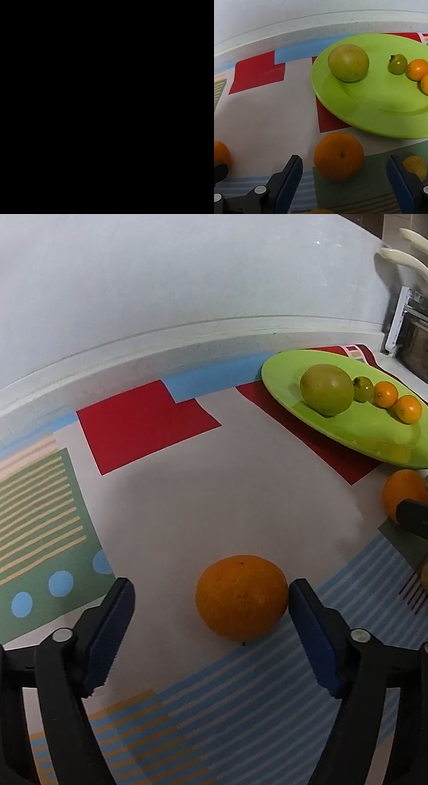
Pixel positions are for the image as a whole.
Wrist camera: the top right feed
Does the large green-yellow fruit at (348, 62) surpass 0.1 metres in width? no
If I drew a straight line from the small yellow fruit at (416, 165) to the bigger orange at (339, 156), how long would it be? 0.065 metres
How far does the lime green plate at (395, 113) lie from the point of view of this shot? 0.176 metres
